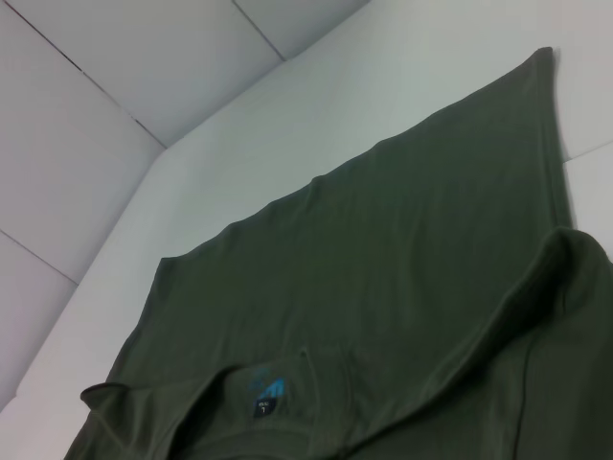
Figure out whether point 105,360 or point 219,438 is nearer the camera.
point 219,438

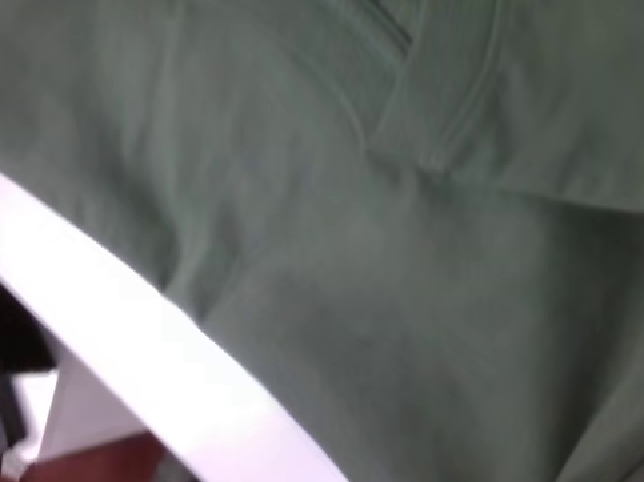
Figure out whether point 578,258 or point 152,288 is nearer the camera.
point 578,258

